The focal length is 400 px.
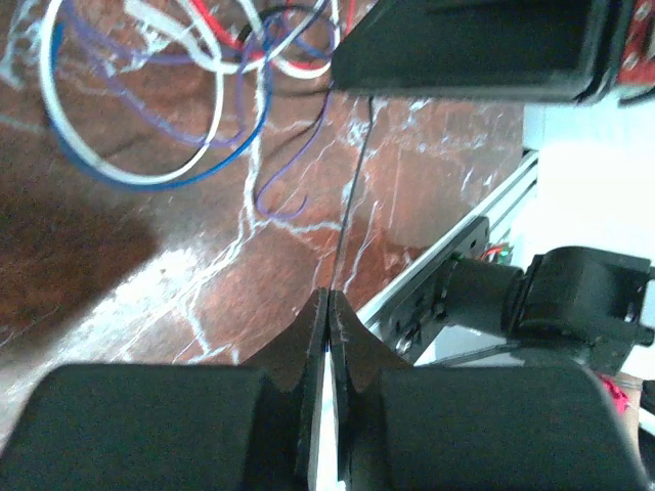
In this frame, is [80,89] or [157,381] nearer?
[157,381]

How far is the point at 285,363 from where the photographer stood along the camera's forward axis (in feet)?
0.262

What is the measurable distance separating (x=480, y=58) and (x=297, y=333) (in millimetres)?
93

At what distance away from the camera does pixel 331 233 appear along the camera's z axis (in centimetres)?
24.3

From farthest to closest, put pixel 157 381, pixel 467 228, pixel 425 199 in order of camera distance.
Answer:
pixel 467 228 > pixel 425 199 > pixel 157 381

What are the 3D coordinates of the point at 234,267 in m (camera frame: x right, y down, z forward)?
(-0.045, 0.010, 0.192)

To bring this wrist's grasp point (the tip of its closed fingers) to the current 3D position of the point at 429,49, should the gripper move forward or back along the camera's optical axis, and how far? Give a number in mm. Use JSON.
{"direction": "back", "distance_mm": 29}

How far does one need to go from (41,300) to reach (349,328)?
4.18 inches

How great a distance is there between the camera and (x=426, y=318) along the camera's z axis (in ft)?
1.109

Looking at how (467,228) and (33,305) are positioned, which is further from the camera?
(467,228)

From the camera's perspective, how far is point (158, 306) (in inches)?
6.52

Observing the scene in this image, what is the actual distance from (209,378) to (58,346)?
13.8 centimetres

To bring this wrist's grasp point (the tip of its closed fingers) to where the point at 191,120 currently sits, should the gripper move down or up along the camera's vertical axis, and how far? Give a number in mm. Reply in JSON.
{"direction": "up", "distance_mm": 70}

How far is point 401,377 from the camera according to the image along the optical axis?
0.034 meters

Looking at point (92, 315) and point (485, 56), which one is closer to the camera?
point (485, 56)

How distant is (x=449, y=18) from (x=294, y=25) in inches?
4.10

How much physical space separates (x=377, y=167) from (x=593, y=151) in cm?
40.5

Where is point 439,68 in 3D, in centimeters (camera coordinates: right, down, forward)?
(3.4, -5.4, 12.0)

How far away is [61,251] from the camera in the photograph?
13.5 cm

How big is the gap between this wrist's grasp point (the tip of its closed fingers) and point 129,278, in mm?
71

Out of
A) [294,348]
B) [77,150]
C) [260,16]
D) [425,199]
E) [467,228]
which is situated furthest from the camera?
[467,228]

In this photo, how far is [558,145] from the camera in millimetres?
539

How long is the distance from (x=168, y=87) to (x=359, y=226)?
146 millimetres

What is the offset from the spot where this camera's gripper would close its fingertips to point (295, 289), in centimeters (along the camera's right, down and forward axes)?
(-1.3, 0.7, 7.7)

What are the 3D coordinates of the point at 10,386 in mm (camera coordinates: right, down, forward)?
(-105, 46, 131)

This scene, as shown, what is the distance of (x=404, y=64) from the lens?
125 mm

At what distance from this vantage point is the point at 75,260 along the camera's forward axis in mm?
139
